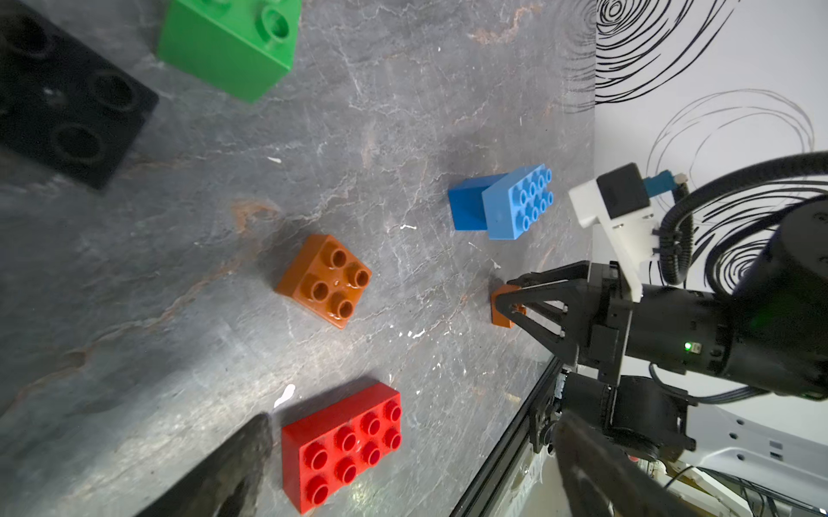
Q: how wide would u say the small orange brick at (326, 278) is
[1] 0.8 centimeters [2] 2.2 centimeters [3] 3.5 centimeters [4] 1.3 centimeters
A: 3
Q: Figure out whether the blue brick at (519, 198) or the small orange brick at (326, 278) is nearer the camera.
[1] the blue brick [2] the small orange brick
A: 2
